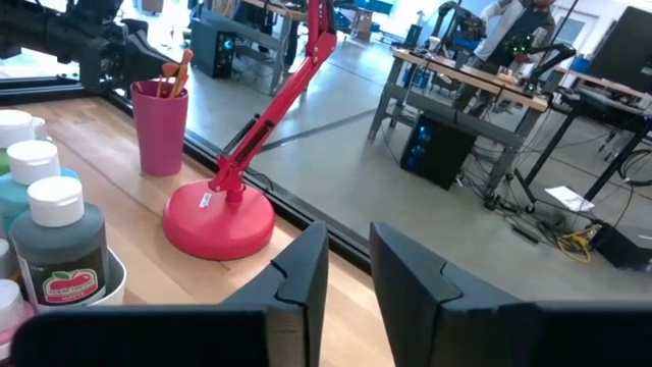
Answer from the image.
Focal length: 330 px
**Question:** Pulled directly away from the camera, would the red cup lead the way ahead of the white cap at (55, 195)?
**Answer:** Yes.

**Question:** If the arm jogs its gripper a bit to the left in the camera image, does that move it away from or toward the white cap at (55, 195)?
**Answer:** Toward.

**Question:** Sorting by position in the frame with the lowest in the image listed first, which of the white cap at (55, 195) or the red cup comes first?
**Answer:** The white cap.

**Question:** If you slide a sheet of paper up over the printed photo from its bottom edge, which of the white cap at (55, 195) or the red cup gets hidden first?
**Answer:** The white cap.

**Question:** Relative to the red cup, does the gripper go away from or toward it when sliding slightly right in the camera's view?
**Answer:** Away from.

